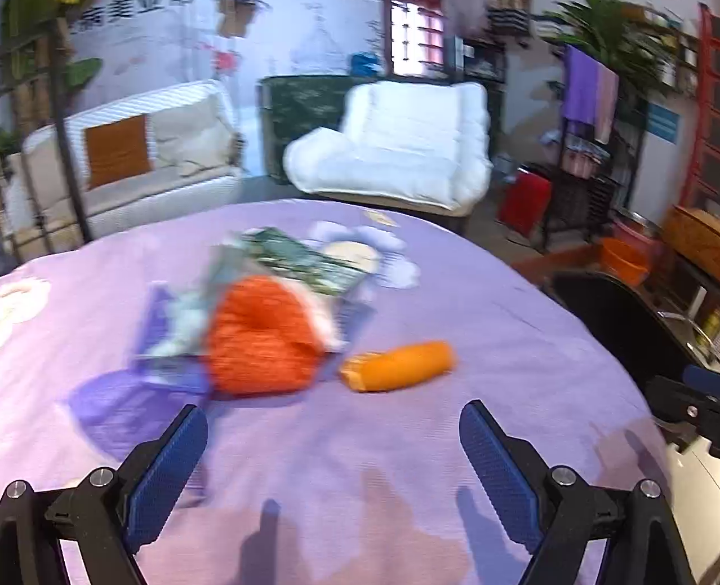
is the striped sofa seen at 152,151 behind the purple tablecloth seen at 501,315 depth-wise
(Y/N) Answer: Y.
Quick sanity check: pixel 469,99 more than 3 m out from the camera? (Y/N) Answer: N.
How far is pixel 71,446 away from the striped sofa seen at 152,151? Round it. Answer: My estimate is 1.69 m.
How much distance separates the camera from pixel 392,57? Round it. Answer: It's 2.26 m away.
